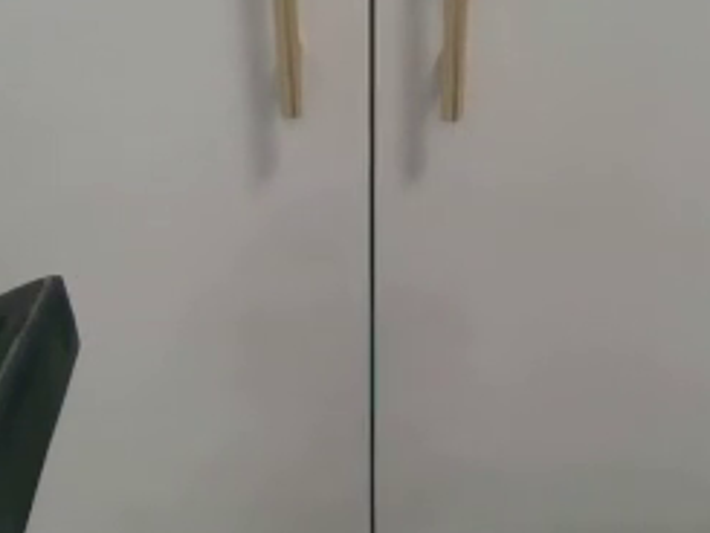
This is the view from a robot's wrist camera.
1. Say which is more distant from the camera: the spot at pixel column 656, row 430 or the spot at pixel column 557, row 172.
The spot at pixel column 656, row 430
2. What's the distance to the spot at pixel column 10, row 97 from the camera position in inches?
20.0 in
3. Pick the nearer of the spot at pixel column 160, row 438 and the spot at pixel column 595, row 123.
The spot at pixel column 595, row 123
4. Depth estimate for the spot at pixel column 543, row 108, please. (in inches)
19.8 in
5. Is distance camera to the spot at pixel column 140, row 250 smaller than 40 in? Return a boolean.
True
